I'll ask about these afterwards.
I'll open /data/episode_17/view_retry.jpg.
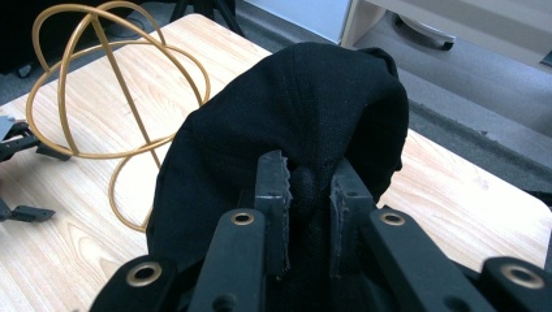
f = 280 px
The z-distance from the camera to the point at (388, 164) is 0.17 metres.
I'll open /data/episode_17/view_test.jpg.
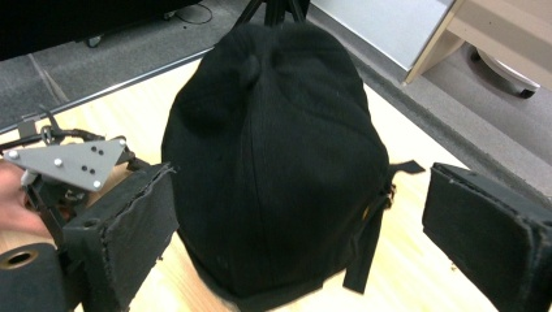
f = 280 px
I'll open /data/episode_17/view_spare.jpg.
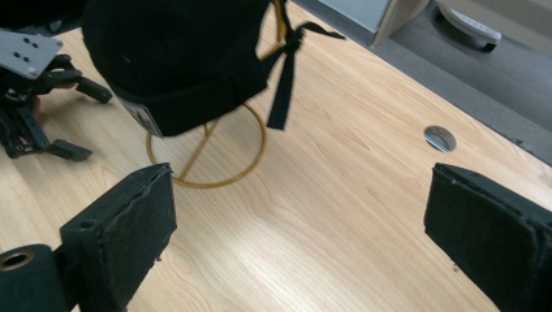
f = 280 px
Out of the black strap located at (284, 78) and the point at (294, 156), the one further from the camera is the point at (294, 156).
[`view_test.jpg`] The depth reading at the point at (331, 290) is 0.34 metres.
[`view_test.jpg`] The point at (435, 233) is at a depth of 0.09 metres.
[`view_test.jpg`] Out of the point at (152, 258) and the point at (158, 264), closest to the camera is the point at (152, 258).
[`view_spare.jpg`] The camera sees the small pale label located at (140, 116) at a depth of 0.19 metres.
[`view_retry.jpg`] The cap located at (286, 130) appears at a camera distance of 0.11 metres.
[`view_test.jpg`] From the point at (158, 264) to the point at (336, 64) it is 0.29 metres.
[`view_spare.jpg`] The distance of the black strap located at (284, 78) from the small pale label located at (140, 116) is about 0.12 metres.
